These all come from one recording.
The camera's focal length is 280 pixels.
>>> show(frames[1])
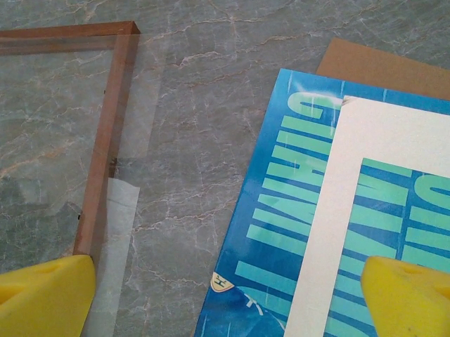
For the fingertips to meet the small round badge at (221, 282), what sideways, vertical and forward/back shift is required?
0.005 meters to the left, 0.098 meters down, 0.079 meters forward.
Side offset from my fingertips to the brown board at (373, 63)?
0.125 meters to the right.
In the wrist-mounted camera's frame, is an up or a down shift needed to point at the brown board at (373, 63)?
Up.
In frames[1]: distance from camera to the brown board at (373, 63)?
0.235 meters.
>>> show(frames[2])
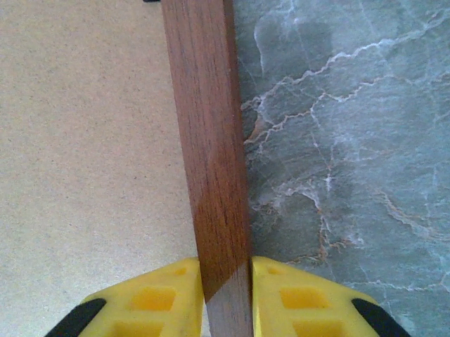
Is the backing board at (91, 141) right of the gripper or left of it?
Left.
